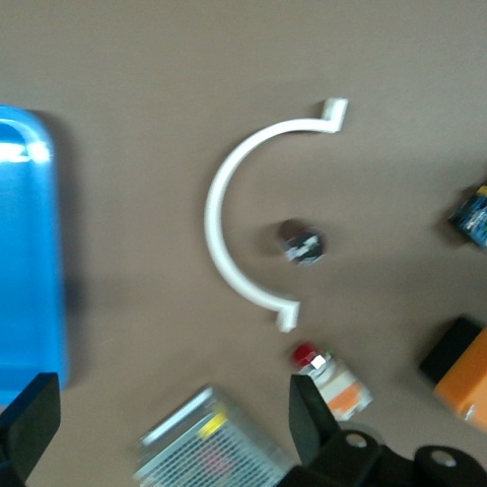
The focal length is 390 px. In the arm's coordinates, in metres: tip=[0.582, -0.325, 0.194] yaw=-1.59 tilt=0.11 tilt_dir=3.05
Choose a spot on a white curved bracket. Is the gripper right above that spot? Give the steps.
White curved bracket: pixel (287, 308)
Going straight down, the gripper lands at: (189, 273)
Gap right in the picture ≈ 0.087 m
Gap up in the picture ≈ -0.028 m
Picture right, in the arm's axes = (cos(yaw), sin(yaw)) = (cos(-1.59), sin(-1.59)) = (-0.019, -1.000)
Picture up, in the arm's axes = (-sin(yaw), cos(yaw)) = (1.000, -0.019)
Move = gap right · picture right + gap up · picture up = 0.087 · (-0.019, -1.000) + (-0.028) · (1.000, -0.019) = (-0.030, -0.086) m
New position = tip + move = (0.582, -0.325) + (-0.030, -0.086) = (0.552, -0.411) m
Length of the move = √((-0.030)² + (-0.086)²) = 0.091 m
Lined up (within 0.02 m)? 0.091 ≥ 0.02, so no
